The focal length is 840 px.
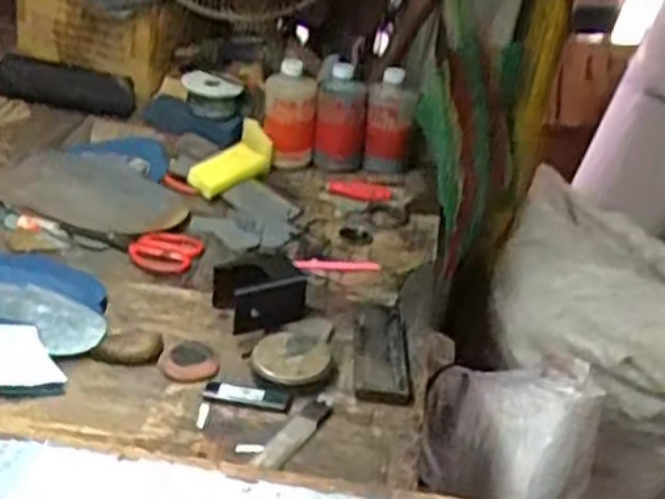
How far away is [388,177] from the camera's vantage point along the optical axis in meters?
1.263

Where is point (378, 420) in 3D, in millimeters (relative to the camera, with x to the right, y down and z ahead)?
(43, 159, 781)

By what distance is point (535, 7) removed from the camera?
61.61 inches

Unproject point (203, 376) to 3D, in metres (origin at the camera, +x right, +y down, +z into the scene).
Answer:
(-0.123, 0.122, 0.806)

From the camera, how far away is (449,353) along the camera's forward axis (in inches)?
44.70

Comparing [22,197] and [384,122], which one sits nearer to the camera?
[22,197]

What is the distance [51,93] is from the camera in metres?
1.416

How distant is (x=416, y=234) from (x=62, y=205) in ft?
1.532

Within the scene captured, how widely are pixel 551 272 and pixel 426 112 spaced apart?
325 mm

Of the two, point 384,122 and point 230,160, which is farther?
point 384,122

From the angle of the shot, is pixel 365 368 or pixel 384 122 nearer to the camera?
pixel 365 368

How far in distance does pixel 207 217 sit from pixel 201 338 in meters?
0.285

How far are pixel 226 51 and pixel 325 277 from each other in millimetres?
541

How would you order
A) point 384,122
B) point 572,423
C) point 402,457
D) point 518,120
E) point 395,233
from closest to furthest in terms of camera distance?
point 402,457
point 572,423
point 395,233
point 384,122
point 518,120

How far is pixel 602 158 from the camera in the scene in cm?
212.2

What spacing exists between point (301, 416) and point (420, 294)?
0.842ft

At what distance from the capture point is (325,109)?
4.001 ft

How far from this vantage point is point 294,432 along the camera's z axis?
0.751 meters

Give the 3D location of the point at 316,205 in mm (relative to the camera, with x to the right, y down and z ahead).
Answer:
(-22, -62, 1178)

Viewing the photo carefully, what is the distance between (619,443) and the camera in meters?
1.273

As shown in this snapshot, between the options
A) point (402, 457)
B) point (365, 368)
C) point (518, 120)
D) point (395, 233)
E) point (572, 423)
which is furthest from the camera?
point (518, 120)

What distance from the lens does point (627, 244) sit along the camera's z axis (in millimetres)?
1461

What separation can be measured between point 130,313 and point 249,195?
1.009ft
